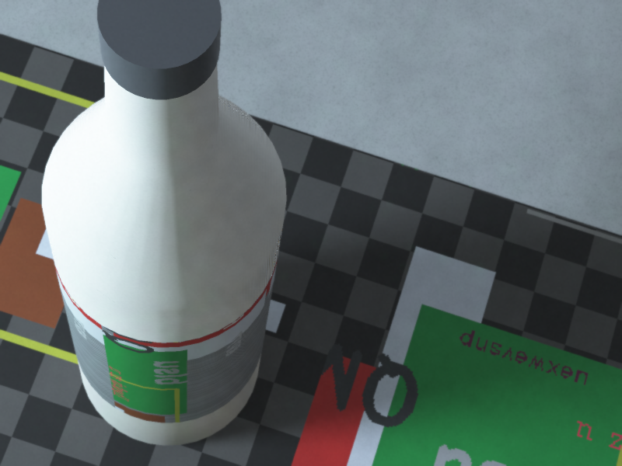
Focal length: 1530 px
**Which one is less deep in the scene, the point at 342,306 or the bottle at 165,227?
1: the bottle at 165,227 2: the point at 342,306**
1: the bottle at 165,227

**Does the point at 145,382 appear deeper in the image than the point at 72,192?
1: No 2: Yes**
2: Yes

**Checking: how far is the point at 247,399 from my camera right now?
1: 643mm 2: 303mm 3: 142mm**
1: 643mm

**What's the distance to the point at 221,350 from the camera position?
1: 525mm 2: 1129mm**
1: 525mm

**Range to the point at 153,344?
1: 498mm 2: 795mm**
1: 498mm

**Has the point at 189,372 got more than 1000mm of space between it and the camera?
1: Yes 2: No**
2: No

